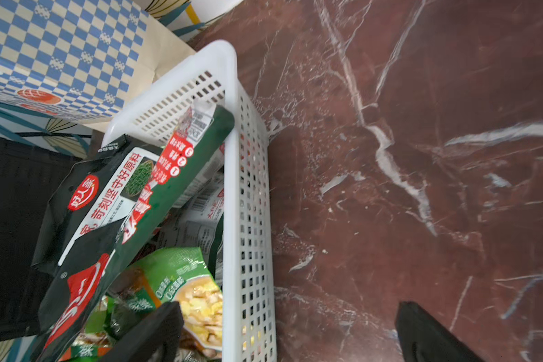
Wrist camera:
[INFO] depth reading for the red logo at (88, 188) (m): 0.298
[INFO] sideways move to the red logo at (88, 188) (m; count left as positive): 0.259
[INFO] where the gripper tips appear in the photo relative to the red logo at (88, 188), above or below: below
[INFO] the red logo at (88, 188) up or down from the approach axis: down
